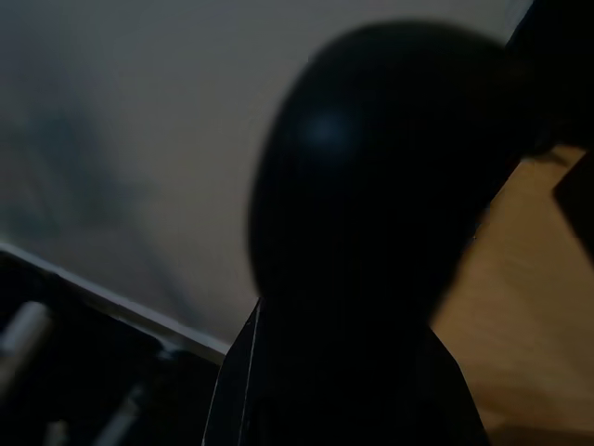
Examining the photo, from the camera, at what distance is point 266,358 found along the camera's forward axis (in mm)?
69

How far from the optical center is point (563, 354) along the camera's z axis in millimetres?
852

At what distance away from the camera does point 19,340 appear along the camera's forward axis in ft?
1.95

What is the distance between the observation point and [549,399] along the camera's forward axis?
81.1cm

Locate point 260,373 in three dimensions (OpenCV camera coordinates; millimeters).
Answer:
(-6, 28, 66)

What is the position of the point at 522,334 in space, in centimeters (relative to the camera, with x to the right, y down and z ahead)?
(53.3, 27.5, 86.1)

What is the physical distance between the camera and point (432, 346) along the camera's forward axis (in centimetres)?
7.5

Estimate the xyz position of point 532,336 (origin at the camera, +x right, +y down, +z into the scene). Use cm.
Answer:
(55.7, 28.0, 86.2)

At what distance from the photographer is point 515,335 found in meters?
0.86

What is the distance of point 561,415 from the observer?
80.0 centimetres

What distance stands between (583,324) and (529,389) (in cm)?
22.7

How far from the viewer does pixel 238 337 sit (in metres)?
0.07

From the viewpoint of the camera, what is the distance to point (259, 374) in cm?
6.6
